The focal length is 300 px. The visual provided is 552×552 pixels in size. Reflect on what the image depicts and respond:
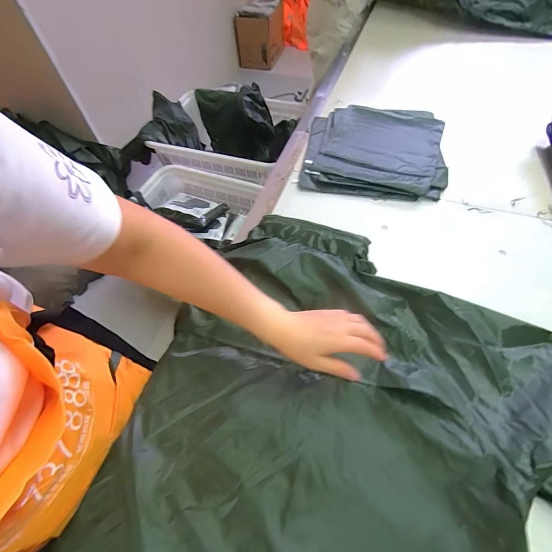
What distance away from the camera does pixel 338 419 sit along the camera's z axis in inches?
16.32

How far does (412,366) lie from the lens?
43.4cm

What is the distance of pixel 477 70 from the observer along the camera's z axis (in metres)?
1.113

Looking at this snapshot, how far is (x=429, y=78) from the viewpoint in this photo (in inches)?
45.77

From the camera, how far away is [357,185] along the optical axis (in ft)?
2.190

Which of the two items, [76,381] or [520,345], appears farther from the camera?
[520,345]

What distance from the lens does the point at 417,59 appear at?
1144 millimetres

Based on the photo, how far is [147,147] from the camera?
60.10 inches

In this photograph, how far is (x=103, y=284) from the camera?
1439mm

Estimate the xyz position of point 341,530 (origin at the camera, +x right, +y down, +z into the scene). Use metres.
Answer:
(0.077, 0.298, 0.350)

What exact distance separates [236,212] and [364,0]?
1.030 metres

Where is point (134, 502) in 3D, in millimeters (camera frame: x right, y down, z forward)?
(-177, 282, 372)

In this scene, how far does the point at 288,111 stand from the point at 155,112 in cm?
72.8

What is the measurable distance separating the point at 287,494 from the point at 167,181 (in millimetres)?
1355

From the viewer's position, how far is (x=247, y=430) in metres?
0.410

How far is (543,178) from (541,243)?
0.565 ft

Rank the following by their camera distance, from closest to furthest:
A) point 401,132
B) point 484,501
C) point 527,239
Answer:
point 484,501 → point 527,239 → point 401,132

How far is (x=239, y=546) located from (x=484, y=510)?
11.08 inches

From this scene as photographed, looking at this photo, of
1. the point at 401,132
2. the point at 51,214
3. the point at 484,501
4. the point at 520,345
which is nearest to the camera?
the point at 51,214

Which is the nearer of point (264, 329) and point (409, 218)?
point (264, 329)

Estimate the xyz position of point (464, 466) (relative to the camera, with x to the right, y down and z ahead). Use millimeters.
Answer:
(227, 229, 359)

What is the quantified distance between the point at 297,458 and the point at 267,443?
1.70 inches

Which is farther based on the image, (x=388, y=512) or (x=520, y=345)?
(x=520, y=345)
